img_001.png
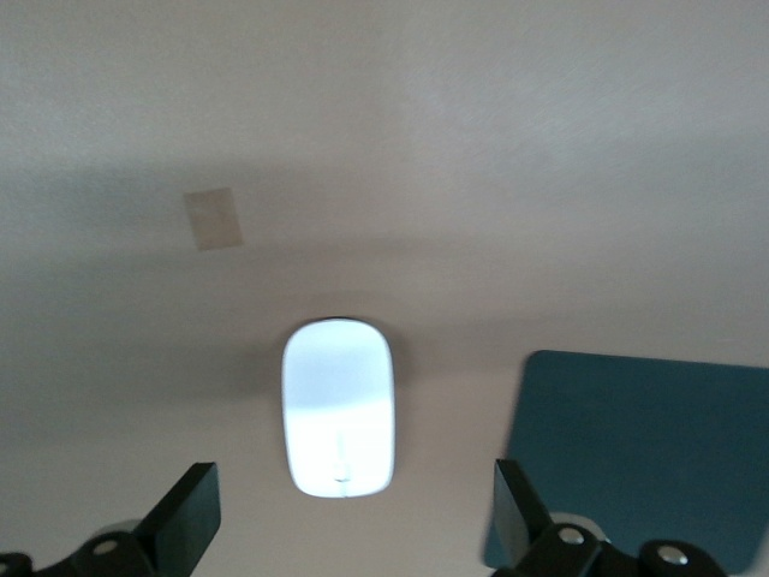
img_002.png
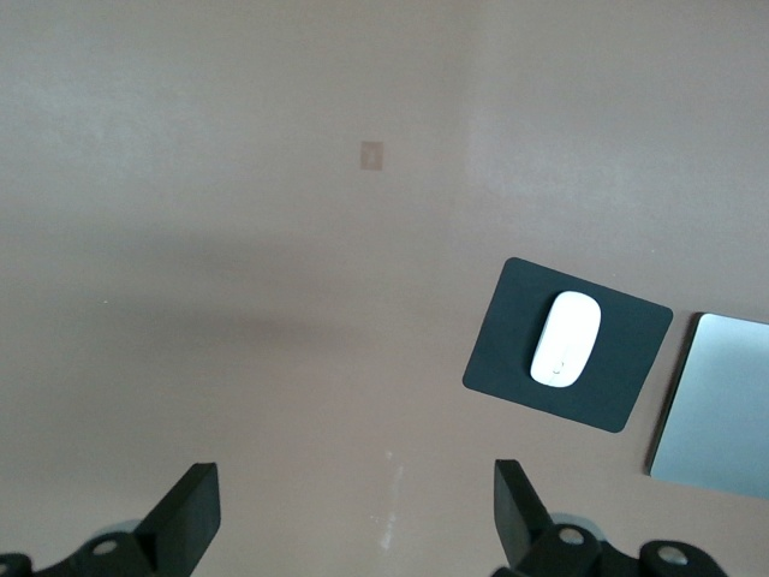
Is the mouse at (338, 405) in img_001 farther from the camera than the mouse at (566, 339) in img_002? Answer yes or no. No.
